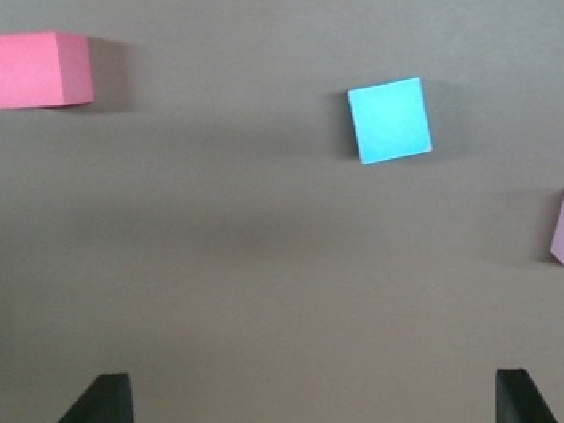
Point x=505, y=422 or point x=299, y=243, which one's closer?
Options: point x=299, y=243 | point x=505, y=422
point x=505, y=422

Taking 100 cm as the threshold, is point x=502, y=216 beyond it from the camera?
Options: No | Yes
No

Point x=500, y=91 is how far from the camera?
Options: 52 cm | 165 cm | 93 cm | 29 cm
52 cm

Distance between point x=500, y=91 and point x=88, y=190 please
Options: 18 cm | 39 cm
39 cm

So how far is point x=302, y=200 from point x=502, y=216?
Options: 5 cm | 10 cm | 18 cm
18 cm

